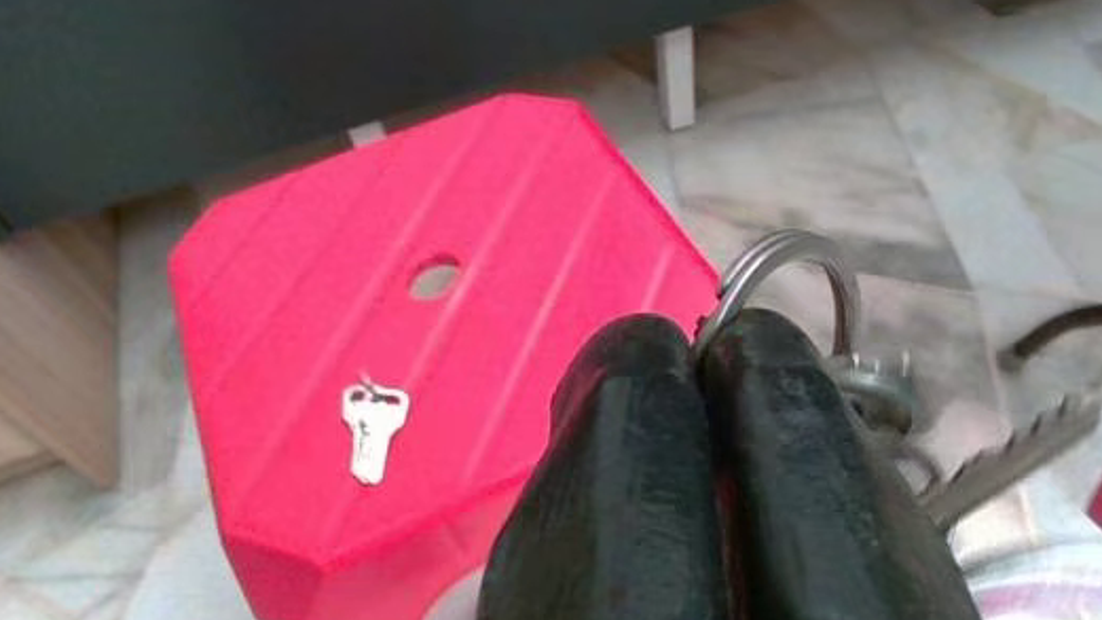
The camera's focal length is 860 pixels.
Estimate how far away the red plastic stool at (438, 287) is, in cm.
46.9
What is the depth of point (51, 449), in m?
0.816
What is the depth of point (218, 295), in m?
0.450
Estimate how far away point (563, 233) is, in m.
0.450
